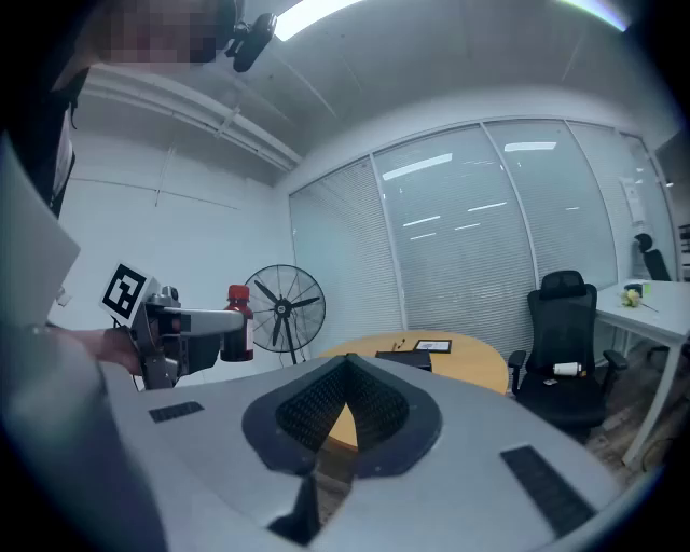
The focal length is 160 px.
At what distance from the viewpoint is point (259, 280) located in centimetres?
129.5

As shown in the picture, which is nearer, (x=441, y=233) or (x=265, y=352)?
(x=441, y=233)

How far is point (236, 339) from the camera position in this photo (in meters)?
0.17

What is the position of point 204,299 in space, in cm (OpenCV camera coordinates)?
(-120.8, 20.6, 111.5)

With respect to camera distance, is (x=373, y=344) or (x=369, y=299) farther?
(x=369, y=299)

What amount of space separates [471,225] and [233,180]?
2.40 m

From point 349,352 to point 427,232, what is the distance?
1048 millimetres

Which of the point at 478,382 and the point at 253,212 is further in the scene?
the point at 253,212

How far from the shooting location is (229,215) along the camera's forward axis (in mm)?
1423

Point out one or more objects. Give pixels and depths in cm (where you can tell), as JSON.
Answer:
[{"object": "bottle", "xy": [238, 346], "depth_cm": 17.2}, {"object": "box", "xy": [404, 361]}]

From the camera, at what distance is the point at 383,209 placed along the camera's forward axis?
1.33 metres

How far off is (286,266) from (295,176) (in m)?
1.22

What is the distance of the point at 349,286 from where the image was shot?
1482 millimetres

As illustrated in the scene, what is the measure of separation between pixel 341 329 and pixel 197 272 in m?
1.40

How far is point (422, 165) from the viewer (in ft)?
3.83

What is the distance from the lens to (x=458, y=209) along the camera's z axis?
3.482ft

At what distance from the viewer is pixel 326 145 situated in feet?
5.24

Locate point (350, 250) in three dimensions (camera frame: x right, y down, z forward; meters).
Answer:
(0.037, -0.222, 1.477)
